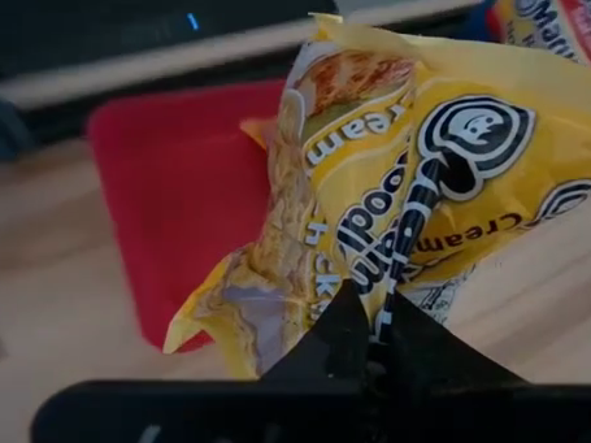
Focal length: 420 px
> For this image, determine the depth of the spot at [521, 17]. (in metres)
0.26 metres
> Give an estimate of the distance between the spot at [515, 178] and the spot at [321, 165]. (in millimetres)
47 millimetres
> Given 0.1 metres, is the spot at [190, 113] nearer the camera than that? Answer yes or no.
no
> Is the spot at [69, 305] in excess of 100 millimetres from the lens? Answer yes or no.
yes
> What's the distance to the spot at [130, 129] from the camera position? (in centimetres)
27 centimetres
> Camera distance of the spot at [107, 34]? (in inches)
11 inches
